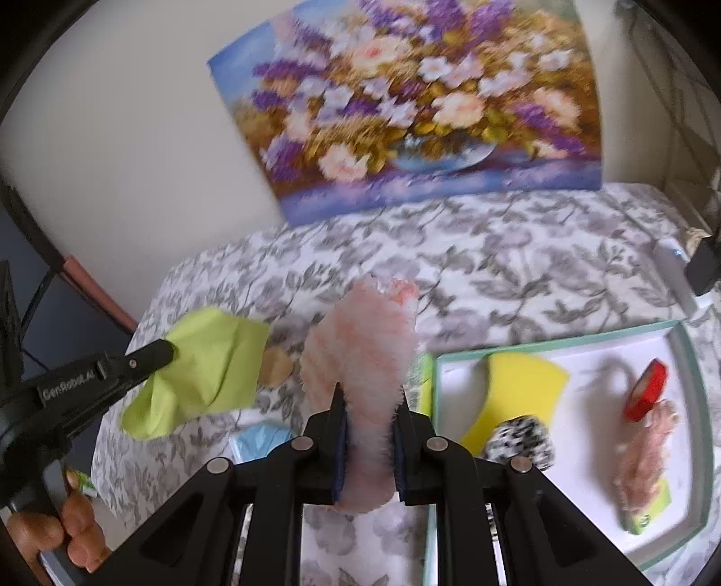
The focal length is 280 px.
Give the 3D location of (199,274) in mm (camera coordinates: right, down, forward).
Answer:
(-402, -105, 580)

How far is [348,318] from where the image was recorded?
124 millimetres

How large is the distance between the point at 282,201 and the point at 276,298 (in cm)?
20.3

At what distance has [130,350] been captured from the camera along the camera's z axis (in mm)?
542

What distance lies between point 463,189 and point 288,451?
444mm

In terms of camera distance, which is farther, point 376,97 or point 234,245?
point 234,245

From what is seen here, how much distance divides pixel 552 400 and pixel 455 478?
17.1cm

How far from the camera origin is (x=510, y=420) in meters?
0.143

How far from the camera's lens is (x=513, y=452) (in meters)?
0.133

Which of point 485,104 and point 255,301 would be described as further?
point 255,301

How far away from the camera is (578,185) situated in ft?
1.049

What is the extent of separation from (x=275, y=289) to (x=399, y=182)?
26.7 centimetres

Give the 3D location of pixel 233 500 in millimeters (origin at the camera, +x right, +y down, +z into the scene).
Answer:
(-38, 53, 61)

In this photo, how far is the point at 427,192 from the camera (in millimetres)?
414

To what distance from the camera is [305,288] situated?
40.1 cm

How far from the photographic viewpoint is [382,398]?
0.325ft

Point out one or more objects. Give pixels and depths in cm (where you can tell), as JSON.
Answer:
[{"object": "sponge", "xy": [518, 392], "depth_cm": 19.2}, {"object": "pink fluffy sock", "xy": [360, 361], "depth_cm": 10.9}, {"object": "bedspread", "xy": [518, 271], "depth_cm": 29.0}, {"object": "tray", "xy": [689, 356]}]

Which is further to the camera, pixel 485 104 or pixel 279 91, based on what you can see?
pixel 279 91
